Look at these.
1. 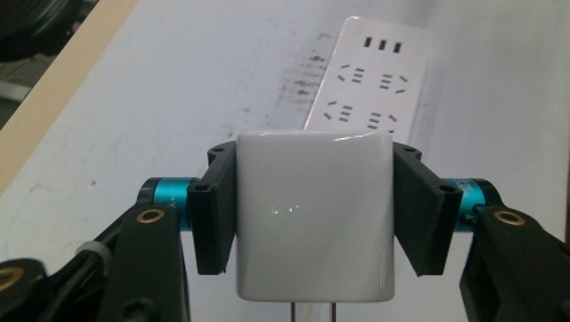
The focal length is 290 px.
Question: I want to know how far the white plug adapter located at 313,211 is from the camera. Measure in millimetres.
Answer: about 90mm

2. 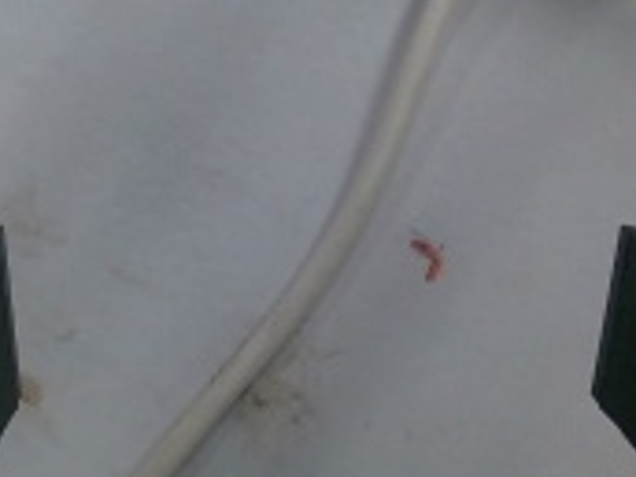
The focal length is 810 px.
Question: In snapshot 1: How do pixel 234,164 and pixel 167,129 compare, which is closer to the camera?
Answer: pixel 234,164

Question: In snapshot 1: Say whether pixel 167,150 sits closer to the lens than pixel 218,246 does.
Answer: no

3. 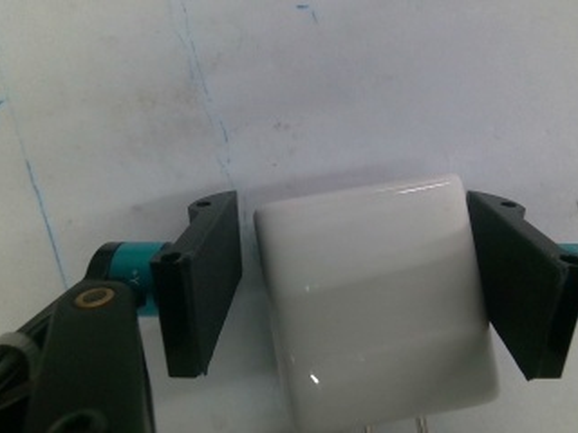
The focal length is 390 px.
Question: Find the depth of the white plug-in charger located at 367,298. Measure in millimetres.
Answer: about 79mm

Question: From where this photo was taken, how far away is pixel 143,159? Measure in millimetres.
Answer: about 111mm

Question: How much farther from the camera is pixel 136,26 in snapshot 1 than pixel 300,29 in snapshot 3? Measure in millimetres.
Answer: 263mm

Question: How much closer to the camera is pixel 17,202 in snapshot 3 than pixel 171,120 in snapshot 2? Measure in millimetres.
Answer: 95mm

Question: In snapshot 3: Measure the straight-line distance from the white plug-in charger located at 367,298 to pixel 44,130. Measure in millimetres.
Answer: about 100mm

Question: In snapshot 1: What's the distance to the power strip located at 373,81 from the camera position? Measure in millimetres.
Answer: about 264mm

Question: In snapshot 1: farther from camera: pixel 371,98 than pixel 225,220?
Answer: yes

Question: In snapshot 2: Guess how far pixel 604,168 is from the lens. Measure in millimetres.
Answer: about 208mm

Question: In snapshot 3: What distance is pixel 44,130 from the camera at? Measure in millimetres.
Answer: about 114mm

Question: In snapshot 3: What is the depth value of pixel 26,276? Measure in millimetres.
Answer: about 112mm

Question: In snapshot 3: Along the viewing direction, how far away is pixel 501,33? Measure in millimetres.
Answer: about 106mm

